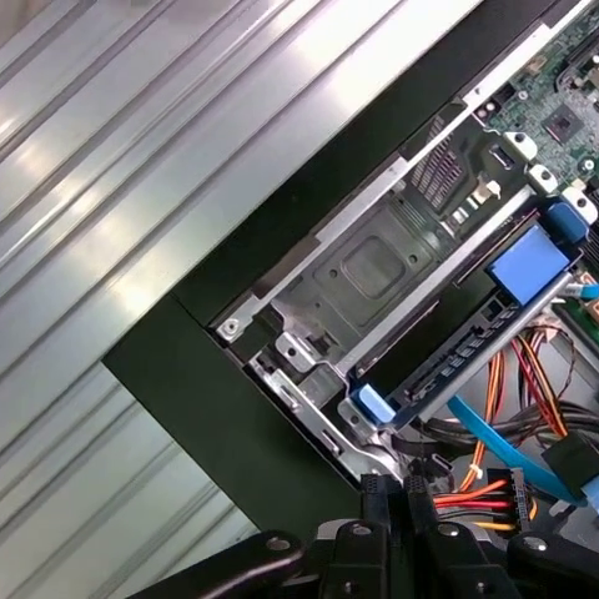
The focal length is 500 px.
- How wide is the small metal drive cage, so I know how far to open the claw?
- 86 millimeters
- Figure out the length of the small metal drive cage.
- 137 millimeters
- Identify the one closer to the camera: the disk or the small metal drive cage.
- the disk
